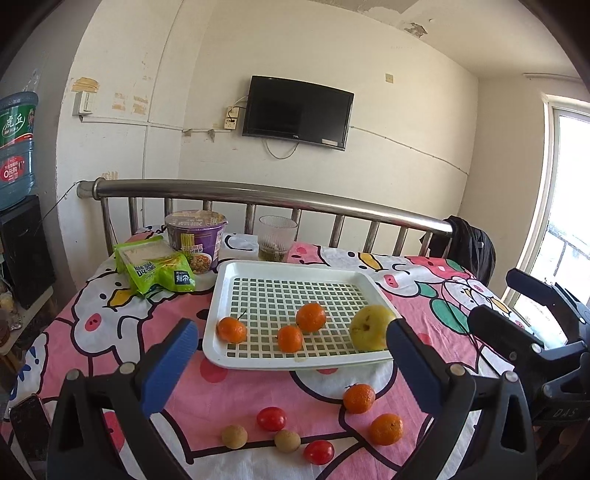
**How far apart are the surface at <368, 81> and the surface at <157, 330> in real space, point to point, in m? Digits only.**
1.997

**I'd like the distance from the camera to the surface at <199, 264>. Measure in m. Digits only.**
0.431

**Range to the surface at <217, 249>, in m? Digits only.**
0.450

